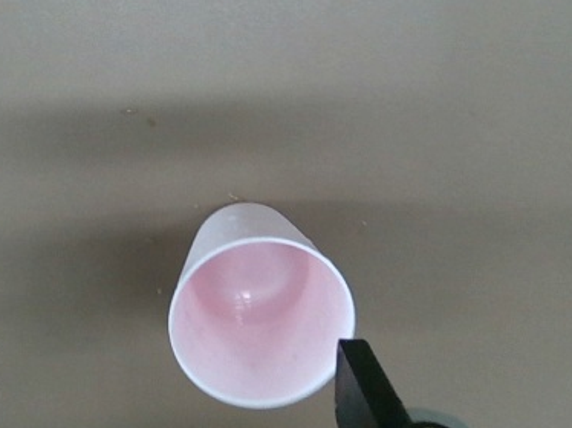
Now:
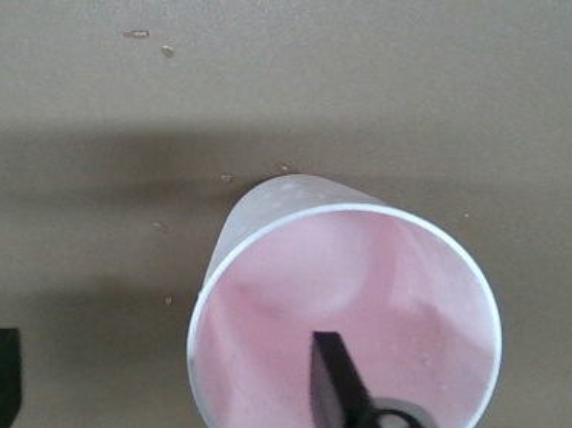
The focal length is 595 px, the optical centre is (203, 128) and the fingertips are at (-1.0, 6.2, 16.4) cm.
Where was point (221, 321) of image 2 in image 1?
[193, 302]
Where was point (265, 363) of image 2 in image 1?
[223, 331]
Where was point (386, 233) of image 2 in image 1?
[302, 260]
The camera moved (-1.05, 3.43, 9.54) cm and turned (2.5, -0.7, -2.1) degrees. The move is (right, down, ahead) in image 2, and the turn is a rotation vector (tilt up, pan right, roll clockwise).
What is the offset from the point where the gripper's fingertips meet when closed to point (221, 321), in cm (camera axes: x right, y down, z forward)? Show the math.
Match in image 1: (193, 302)
Lens distortion: small
With the camera's turn undone = (193, 302) rotated by (-2.5, 0.7, 2.1) degrees = (193, 330)
Parallax in x = 193 - 221 = -28 px
Pixels from centre = 193 - 203 = -10 px
Depth = (focal length * move right - pixels from centre * move ahead) / parallax = (595 * (-1.05) - (-10) * 9.54) / (-28) = (-624.75 - (-95.4)) / (-28) = -529.35 / (-28) = 18.9 cm
Right of the camera = (x - centre x) * depth / focal length = (221 - 203) * 18.9 / 595 = 0.6 cm
Down from the camera = (y - centre y) * depth / focal length = (321 - 128) * 18.9 / 595 = 6.1 cm
From the fingertips = (right, down, depth) - fingertips = (0.6, 6.1, 18.9) - (-1.0, 6.2, 16.4) = (1.6, -0.1, 2.5) cm
Is that point where the fingertips would close? no
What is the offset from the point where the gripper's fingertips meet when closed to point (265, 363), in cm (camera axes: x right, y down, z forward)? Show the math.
Match in image 1: (223, 331)
Lens distortion: small
With the camera's turn undone = (223, 331) rotated by (-2.5, 0.7, 2.1) degrees = (223, 361)
Parallax in x = 223 - 265 = -42 px
Pixels from centre = 223 - 203 = 20 px
Depth = (focal length * move right - pixels from centre * move ahead) / parallax = (595 * (-1.05) - 20 * 9.54) / (-42) = (-624.75 - 190.8) / (-42) = -815.55 / (-42) = 19.4 cm
Right of the camera = (x - centre x) * depth / focal length = (265 - 203) * 19.4 / 595 = 2.0 cm
Down from the camera = (y - centre y) * depth / focal length = (363 - 128) * 19.4 / 595 = 7.7 cm
From the fingertips = (right, down, depth) - fingertips = (2.0, 7.7, 19.4) - (-1.0, 6.2, 16.4) = (3.0, 1.5, 3.0) cm
Is that point where the fingertips would close? no
